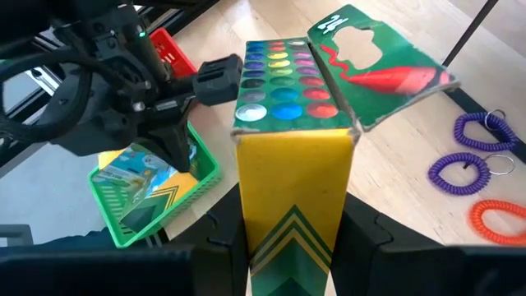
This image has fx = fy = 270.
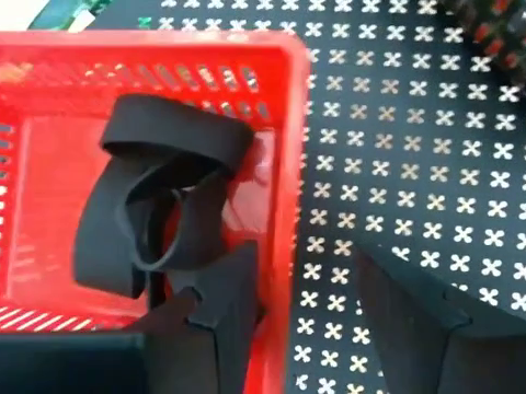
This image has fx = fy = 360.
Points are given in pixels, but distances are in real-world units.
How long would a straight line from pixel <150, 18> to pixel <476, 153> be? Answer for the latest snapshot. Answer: 0.152 m
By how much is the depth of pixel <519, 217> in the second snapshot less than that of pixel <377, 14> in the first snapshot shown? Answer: 0.228 m
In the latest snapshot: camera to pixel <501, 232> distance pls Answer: 0.133 m
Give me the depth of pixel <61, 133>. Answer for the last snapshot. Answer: 0.165 m
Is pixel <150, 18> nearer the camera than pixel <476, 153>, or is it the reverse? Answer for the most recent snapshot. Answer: pixel <476, 153>
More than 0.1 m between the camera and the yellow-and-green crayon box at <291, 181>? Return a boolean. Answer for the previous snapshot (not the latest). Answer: false
